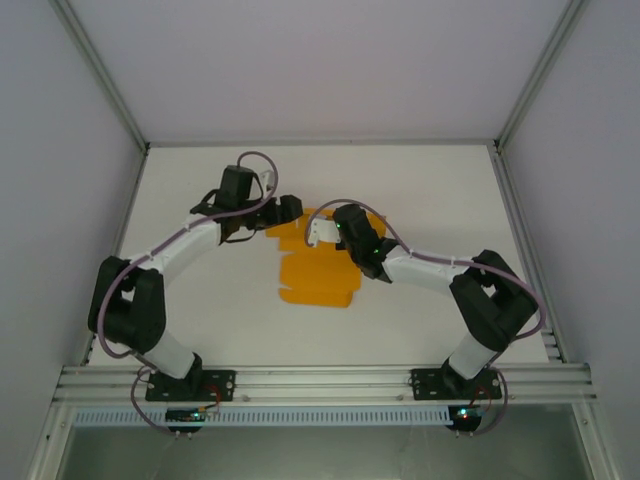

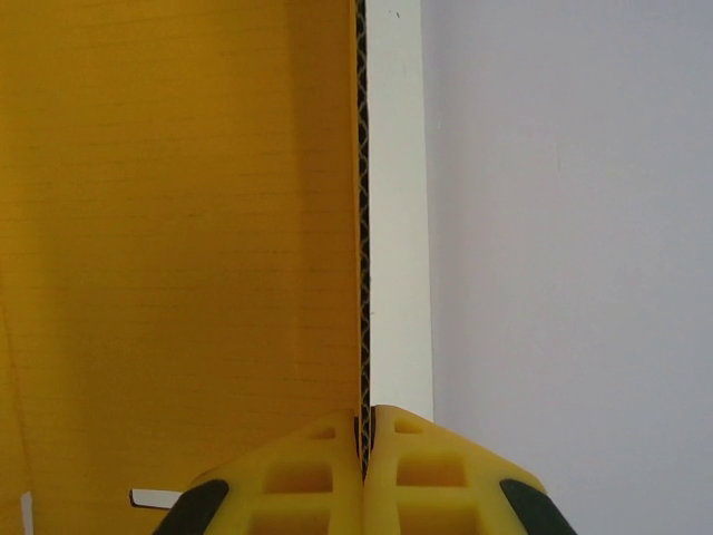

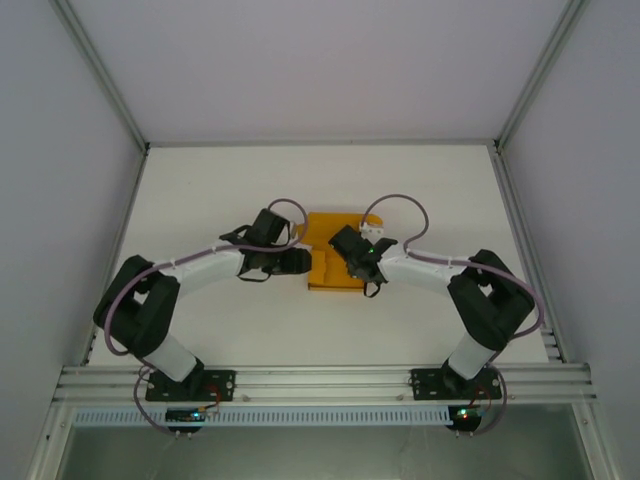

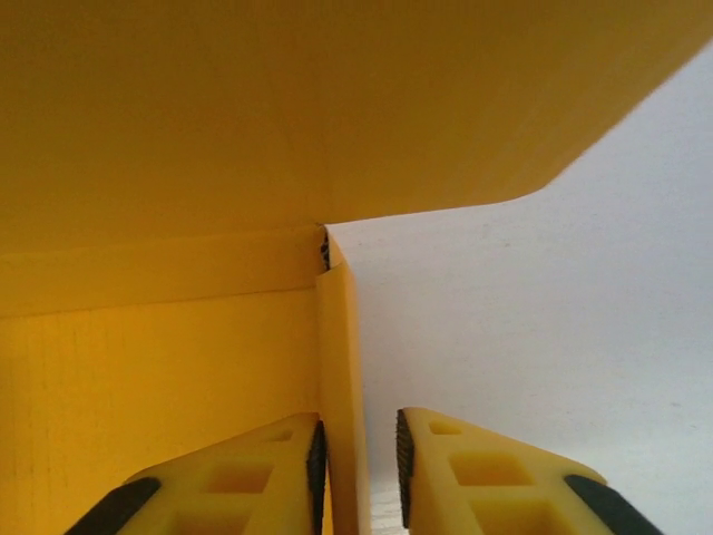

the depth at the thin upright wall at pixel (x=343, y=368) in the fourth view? 0.093 m.
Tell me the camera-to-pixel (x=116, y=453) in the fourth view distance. Somewhere near 0.116 m.
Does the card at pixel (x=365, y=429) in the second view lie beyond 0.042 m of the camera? yes
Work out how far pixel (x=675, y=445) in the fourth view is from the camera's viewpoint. 0.117 m from the camera.
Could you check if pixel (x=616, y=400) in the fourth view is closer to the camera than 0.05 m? no
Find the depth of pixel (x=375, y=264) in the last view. Looks like 0.123 m.
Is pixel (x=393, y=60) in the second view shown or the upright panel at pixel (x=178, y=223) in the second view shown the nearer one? The nearer one is the upright panel at pixel (x=178, y=223) in the second view shown.
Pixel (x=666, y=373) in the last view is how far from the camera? It's about 0.119 m away.
